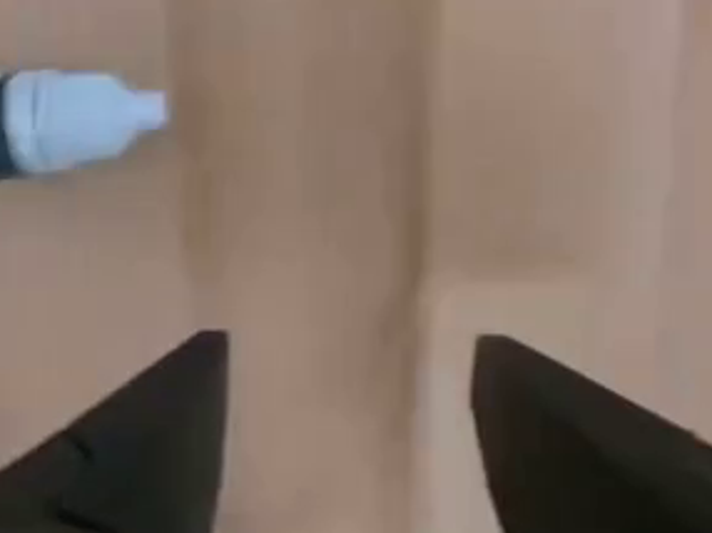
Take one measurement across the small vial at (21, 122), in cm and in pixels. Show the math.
Physical span ≈ 1.7 cm
Edges: (16, 73), (27, 175)
Span in pixels = √((27 − 16)² + (175 − 73)²) = 103 px
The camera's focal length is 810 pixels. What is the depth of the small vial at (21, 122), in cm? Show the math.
Depth = focal length × physical span / span in pixels = 810 × 1.7 / 103 = 13.4 cm
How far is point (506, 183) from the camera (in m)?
0.152
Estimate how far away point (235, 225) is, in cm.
15.6
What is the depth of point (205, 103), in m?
0.150
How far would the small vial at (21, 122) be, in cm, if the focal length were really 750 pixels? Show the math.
Depth = focal length × physical span / span in pixels = 750 × 1.7 / 103 = 12.4 cm
